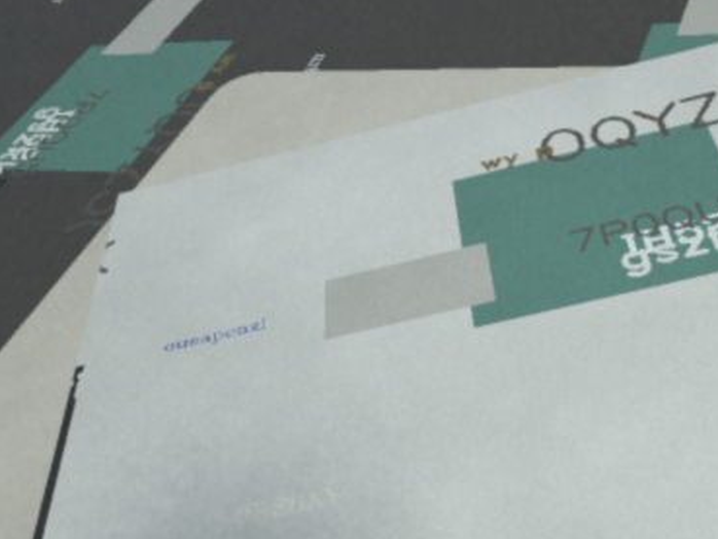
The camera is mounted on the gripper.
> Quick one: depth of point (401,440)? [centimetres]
Maybe 20.1 cm.
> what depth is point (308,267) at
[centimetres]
It's roughly 25.0 cm from the lens.
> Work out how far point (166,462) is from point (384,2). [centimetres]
They're about 18.7 cm apart.
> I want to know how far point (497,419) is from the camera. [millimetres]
That's 198 mm.
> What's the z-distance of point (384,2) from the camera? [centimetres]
Maybe 34.5 cm.
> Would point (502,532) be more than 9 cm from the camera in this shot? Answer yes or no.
Yes.
